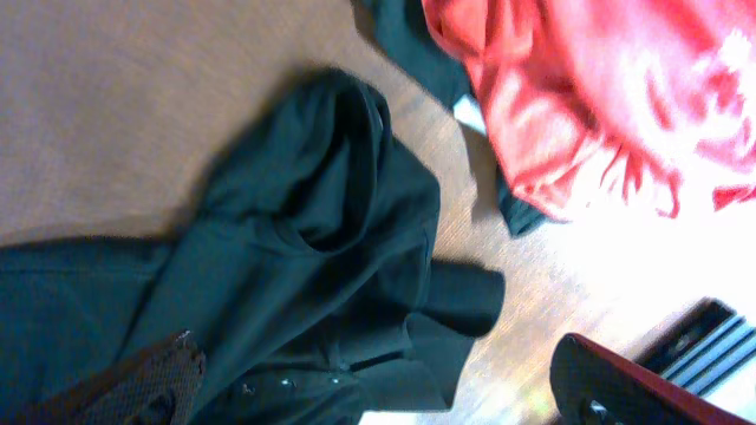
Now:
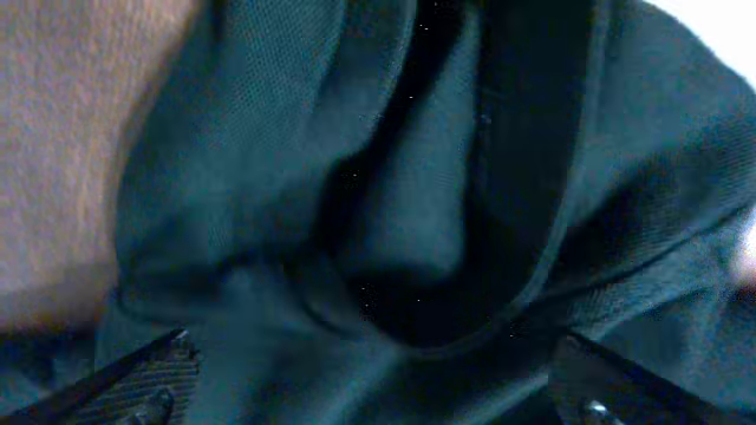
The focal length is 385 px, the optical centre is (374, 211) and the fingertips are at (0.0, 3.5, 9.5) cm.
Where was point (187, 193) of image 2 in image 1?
[238, 182]
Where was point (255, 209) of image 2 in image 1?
[263, 193]
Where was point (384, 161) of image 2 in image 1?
[317, 185]
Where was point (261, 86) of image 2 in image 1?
[278, 149]
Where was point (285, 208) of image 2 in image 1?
[274, 194]
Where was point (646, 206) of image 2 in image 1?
[400, 213]
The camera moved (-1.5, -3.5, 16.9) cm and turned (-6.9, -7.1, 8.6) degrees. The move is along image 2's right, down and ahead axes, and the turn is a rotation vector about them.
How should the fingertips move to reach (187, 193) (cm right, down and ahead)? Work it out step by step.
Match in image 1: (238, 182)
Lens distortion: small
Without the rotation = (238, 182) rotated by (6.9, 7.1, -8.6) degrees = (282, 154)
Shift in x = 282 − 187 = 95 px
Pixels from centre = 282 − 374 = -92 px
Depth = (focal length × move right − pixels from centre × move ahead) / shift = (385 × (-1.5) − (-92) × 16.9) / 95 = (-577.5 − (-1554.8)) / 95 = 977.3 / 95 = 10.3 cm
Right of the camera = (x − centre x) × depth / focal length = (187 − 374) × 10.3 / 385 = -5.0 cm
Down from the camera = (y − centre y) × depth / focal length = (193 − 211) × 10.3 / 385 = -0.5 cm
Offset = (right, down, depth) − fingertips = (-5.0, -0.5, 10.3) − (0.0, 3.5, 9.5) = (-5.0, -4.0, 0.8) cm
If I closed now, would that point be between the fingertips? no
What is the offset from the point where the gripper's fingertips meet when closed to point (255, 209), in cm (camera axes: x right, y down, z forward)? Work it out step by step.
Match in image 1: (263, 193)
Lens distortion: small
Without the rotation = (263, 193) rotated by (6.9, 7.1, -8.6) degrees = (307, 160)
Shift in x = 307 − 255 = 52 px
Pixels from centre = 307 − 374 = -67 px
Depth = (focal length × move right − pixels from centre × move ahead) / shift = (385 × (-1.5) − (-67) × 16.9) / 52 = (-577.5 − (-1132.3)) / 52 = 554.8 / 52 = 10.7 cm
Right of the camera = (x − centre x) × depth / focal length = (255 − 374) × 10.7 / 385 = -3.3 cm
Down from the camera = (y − centre y) × depth / focal length = (209 − 211) × 10.7 / 385 = -0.1 cm
Offset = (right, down, depth) − fingertips = (-3.3, -0.1, 10.7) − (0.0, 3.5, 9.5) = (-3.3, -3.6, 1.2) cm
If I closed now, would that point be between the fingertips? no
